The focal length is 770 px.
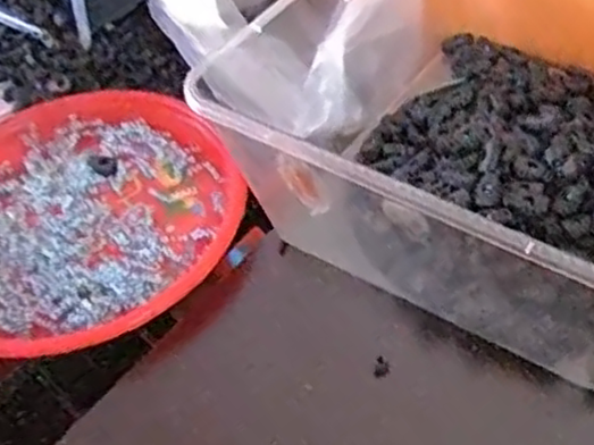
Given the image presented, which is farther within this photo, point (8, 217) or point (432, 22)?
point (432, 22)

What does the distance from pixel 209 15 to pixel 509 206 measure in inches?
13.39

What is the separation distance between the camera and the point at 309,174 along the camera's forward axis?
17.79 inches

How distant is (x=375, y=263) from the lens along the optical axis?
510 mm

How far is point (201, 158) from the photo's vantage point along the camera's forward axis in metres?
0.624

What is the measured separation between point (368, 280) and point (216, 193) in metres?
0.148

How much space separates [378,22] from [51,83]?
0.277 m

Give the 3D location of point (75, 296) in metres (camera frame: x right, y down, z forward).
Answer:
(-0.144, 0.052, 0.544)

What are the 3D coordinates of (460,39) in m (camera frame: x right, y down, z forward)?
(0.139, -0.153, 0.643)

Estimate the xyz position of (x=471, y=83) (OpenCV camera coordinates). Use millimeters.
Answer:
(139, -109, 600)

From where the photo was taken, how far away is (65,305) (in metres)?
0.542

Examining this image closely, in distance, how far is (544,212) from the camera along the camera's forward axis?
46.2cm

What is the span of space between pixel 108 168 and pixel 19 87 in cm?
12.8

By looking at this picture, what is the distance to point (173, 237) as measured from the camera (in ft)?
1.884

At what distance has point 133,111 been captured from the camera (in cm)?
65.0

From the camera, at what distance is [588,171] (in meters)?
0.475

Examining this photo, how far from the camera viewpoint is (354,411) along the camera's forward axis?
0.500 metres

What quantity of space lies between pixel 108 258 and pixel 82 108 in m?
0.156

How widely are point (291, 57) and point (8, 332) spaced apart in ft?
0.974
